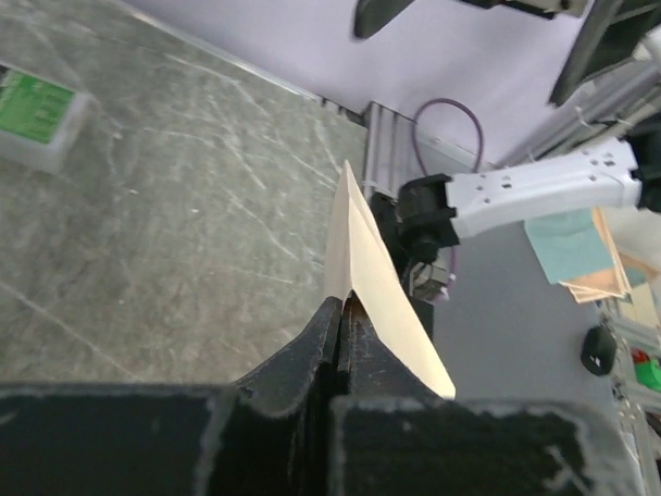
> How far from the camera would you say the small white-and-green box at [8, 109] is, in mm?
I'd say 470 millimetres.
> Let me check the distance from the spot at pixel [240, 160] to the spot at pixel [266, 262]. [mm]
Around 147 millimetres.
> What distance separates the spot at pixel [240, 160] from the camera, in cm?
Depth: 62.3 centimetres.
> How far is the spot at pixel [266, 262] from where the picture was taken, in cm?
That's 57.2 centimetres.
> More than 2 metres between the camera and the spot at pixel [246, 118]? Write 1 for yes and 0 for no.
0
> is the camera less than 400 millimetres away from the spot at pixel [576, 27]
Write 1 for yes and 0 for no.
0
